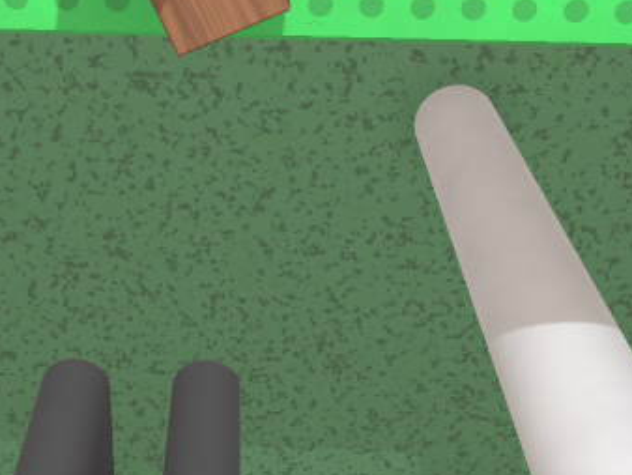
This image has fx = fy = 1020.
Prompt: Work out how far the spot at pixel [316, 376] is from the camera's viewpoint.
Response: 1.28 m

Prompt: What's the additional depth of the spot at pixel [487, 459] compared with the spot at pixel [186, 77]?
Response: 0.26 m

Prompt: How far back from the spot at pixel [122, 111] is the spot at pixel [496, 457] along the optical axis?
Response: 0.24 m

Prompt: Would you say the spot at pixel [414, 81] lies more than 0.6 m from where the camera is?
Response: yes

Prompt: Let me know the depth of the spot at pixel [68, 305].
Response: 1.22 m

